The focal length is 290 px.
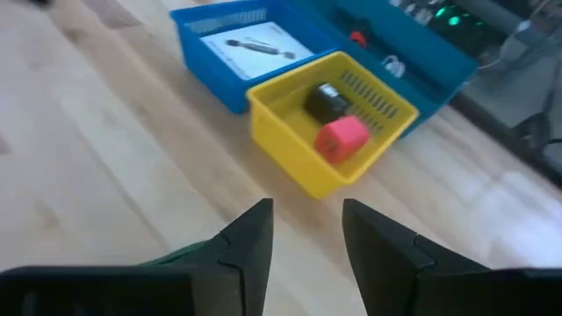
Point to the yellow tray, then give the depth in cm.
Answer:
[306, 165], 23.7 cm

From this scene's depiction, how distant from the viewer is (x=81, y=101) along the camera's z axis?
25.1cm

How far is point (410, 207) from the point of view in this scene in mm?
301

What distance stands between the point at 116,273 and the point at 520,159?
1.792ft

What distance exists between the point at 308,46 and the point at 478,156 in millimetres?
282

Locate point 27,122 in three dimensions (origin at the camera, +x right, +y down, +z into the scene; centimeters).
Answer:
(-20.2, -3.0, 22.5)

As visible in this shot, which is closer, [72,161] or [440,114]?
[72,161]

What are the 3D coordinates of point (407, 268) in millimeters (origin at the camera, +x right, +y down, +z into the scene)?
(27, 24, 62)

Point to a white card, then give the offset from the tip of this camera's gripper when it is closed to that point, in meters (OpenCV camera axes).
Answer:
[250, 42], offset (-0.046, -0.151, 0.211)

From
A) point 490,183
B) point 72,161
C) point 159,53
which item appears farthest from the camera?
point 490,183

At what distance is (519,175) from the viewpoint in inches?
15.85

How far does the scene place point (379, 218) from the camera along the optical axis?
8.6cm

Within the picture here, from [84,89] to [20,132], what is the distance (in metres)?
0.063

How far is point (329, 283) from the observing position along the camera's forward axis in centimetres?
22.6

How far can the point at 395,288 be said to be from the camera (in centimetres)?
6.7

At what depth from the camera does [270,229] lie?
0.303 ft

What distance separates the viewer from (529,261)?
12.27 inches

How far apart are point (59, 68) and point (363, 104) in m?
0.311

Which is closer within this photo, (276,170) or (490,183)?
(276,170)
